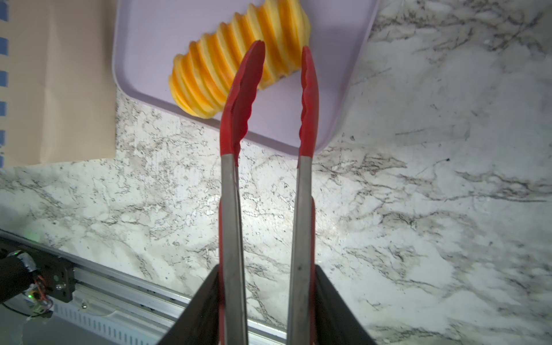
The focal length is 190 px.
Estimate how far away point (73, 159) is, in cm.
22.2
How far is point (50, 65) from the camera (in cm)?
18.2
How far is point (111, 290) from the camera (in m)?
0.313
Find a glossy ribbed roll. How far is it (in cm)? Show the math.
Position in the image: (274, 23)
Opposite edges: (171, 92), (308, 18)
Apparent size = √((308 - 171)² + (92 - 18)²) = 156 px
Physical size ≈ 13.5 cm
Depth = focal length × physical size / apparent size = 190 × 13.5 / 156 = 16.4 cm
